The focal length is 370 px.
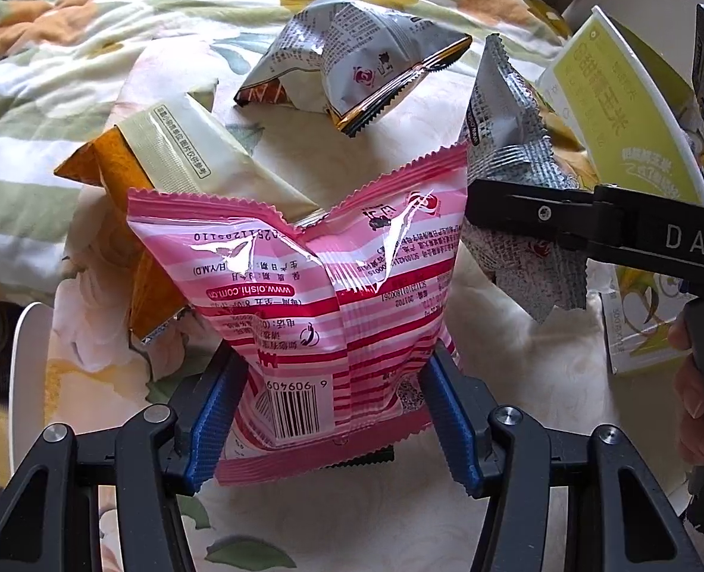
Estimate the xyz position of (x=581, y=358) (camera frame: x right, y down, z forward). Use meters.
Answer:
(0.171, 0.057, 0.231)

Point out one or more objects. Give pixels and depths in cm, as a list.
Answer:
- cream-and-orange foil packet (167, 174): 12.8 cm
- pink-and-white striped foil snack bag (315, 316): 8.8 cm

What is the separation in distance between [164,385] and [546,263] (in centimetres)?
17.6

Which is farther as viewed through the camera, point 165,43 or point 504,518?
point 165,43

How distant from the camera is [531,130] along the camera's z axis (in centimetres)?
11.7

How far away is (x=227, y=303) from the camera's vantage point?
0.083 m

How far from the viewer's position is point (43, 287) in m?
0.350

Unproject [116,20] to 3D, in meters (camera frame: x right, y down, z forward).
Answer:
(-0.401, -0.444, 0.402)

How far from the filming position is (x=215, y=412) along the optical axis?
81 millimetres

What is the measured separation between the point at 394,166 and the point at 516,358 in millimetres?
147

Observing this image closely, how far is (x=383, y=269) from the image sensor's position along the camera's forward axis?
9.8 centimetres

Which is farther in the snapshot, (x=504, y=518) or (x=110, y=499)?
(x=110, y=499)

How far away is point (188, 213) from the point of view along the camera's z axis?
9.0cm

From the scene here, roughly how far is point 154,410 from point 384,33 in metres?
0.196

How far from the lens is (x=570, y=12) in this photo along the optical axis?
962mm

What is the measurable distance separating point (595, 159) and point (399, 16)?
0.670ft

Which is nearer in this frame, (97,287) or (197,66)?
(97,287)

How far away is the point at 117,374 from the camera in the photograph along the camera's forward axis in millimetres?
149
